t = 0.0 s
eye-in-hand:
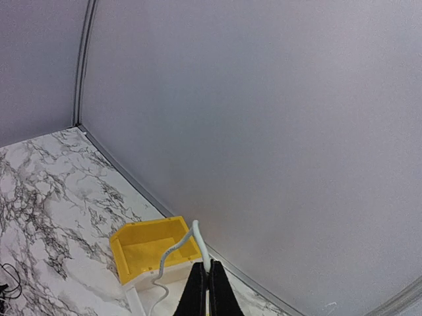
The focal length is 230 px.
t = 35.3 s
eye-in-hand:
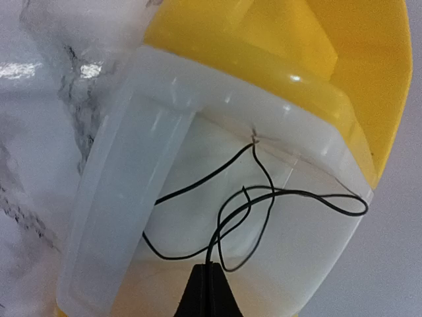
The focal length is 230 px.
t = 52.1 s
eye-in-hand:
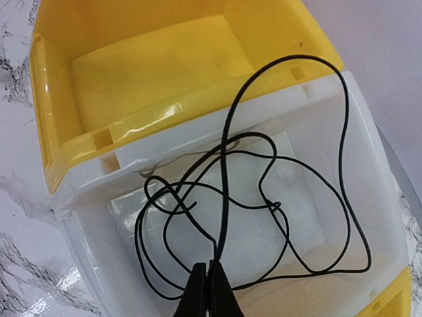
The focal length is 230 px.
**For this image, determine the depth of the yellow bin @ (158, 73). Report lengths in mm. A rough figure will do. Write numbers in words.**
One hundred sixty-six millimetres.

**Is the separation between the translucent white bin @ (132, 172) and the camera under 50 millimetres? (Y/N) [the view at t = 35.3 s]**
N.

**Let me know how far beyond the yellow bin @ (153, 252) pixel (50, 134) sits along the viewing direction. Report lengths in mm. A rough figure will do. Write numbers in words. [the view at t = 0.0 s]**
Two hundred nineteen millimetres.

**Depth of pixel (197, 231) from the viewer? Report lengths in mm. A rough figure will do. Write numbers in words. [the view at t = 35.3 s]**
One hundred fifty-four millimetres.

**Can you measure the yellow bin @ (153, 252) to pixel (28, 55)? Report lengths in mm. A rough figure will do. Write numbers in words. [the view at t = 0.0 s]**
Seven hundred forty-four millimetres.

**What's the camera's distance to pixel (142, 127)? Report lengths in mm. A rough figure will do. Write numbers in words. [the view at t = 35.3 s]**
Sixty-four millimetres.

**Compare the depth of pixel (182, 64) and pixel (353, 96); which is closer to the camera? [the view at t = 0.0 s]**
Pixel (353, 96).

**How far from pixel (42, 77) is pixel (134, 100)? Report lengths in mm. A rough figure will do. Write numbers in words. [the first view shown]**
Four hundred eight millimetres.

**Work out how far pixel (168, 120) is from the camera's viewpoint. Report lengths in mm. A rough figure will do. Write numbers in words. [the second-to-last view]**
Sixty-three millimetres.

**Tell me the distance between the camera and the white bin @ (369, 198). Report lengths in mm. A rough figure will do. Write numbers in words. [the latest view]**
Ninety-seven millimetres.

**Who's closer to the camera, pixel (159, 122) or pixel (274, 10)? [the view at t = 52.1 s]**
Pixel (159, 122).

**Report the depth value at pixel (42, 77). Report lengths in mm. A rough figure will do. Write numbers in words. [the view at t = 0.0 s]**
Six hundred forty-seven millimetres.

